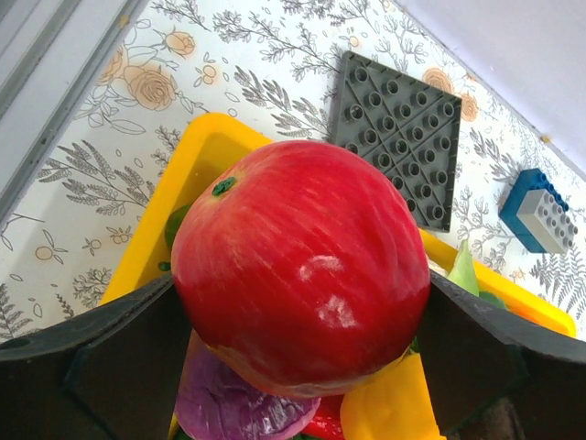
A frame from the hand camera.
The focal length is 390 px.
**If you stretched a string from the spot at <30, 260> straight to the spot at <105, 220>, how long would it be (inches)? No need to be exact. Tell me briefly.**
Around 2 inches.

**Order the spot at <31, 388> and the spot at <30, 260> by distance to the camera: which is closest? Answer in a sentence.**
The spot at <31, 388> is nearer.

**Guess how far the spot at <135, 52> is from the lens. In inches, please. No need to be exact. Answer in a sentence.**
I'd say 10 inches.

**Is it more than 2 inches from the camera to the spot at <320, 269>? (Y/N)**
Y

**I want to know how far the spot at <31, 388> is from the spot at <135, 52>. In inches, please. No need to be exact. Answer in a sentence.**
They're about 10 inches apart.

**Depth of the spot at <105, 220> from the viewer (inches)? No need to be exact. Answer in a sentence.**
That's 10 inches.

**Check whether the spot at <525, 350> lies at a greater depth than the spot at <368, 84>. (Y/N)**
N

